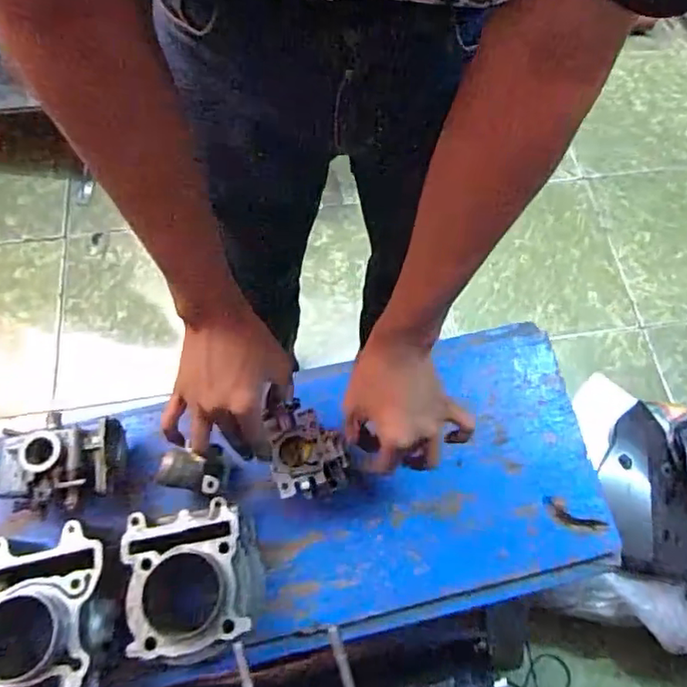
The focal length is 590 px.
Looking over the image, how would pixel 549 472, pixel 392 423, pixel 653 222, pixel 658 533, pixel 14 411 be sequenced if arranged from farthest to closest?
1. pixel 653 222
2. pixel 14 411
3. pixel 658 533
4. pixel 549 472
5. pixel 392 423

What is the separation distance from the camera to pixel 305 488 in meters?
0.578

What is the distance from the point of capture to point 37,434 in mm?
566

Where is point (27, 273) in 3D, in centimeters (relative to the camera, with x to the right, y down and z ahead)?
(-64.9, -14.7, 126.5)

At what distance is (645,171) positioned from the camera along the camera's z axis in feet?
4.497

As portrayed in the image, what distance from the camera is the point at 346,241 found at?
1.264 metres

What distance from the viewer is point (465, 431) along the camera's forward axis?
1.697 ft

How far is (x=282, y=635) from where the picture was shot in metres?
0.578

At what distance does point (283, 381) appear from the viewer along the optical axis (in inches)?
21.41

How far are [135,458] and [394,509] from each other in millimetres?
272

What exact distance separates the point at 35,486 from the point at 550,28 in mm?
563

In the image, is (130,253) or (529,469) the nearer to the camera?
(529,469)

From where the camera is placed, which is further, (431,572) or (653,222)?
(653,222)

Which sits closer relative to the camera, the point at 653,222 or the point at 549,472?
the point at 549,472

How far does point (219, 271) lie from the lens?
48.5cm

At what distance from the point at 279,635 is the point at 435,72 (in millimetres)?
523

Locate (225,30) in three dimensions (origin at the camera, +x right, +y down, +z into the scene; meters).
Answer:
(-0.087, -0.236, 0.437)

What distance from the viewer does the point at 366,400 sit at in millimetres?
507

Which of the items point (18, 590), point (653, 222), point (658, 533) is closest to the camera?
point (18, 590)

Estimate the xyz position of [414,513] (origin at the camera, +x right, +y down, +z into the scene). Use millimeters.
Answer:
(75, 175, 610)

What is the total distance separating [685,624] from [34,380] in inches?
47.30

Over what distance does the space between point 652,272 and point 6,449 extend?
123.4cm

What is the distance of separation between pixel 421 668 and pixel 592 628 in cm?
30.0
